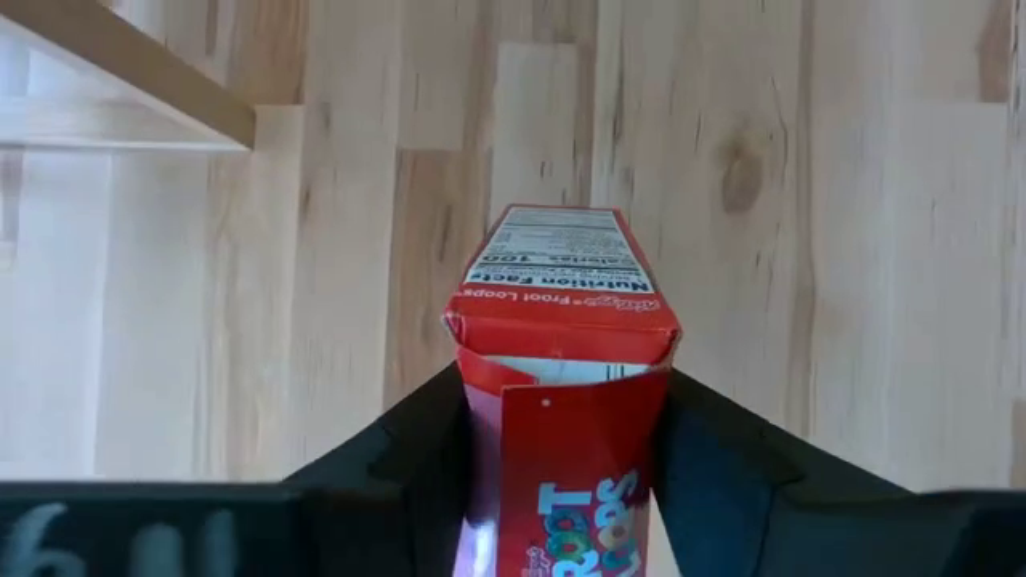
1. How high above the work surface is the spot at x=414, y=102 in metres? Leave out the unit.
0.000
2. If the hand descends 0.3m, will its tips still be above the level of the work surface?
No
